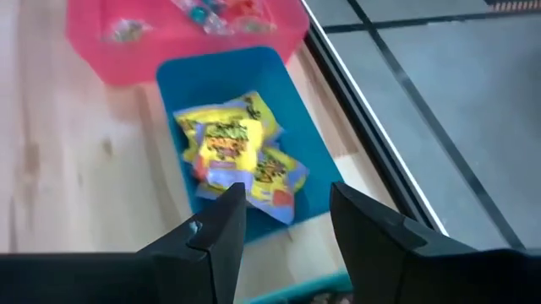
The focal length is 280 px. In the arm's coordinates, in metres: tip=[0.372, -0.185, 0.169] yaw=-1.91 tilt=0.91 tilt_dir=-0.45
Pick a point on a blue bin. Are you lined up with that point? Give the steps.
Blue bin: pixel (297, 214)
Spot straight below the gripper: (253, 265)
Gap right in the image ≈ 0.042 m
Gap up in the image ≈ 0.048 m
Image right, in the arm's axes = (cos(yaw), sin(yaw)) = (cos(-1.91), sin(-1.91)) = (-0.333, -0.943)
Image up, in the arm's axes = (-sin(yaw), cos(yaw)) = (0.943, -0.333)
Move = gap right × image right + gap up × image up = 0.042 × (-0.333, -0.943) + 0.048 × (0.943, -0.333) = (0.031, -0.056) m
New position = tip + move = (0.372, -0.185) + (0.031, -0.056) = (0.403, -0.241) m
Distance to move = √(0.031² + (-0.056)²) = 0.064 m
Lined up (within 0.02 m)? 0.064 ≥ 0.02, so no
